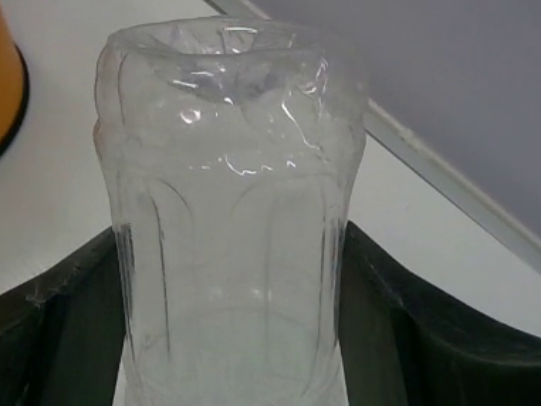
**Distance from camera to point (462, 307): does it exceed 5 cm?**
yep

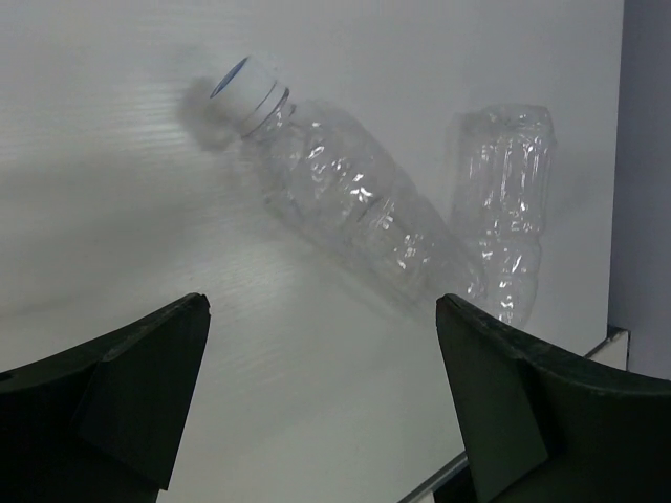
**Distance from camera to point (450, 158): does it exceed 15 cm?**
yep

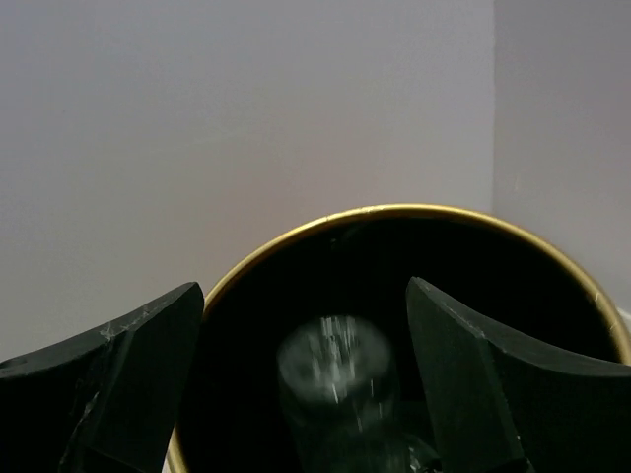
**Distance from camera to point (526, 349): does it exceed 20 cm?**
nope

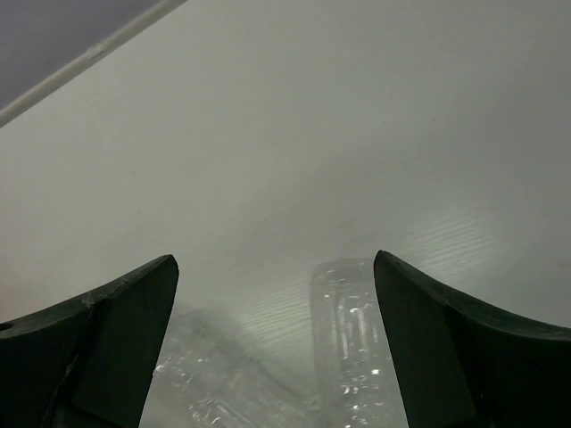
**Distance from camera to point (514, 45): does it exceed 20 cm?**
yep

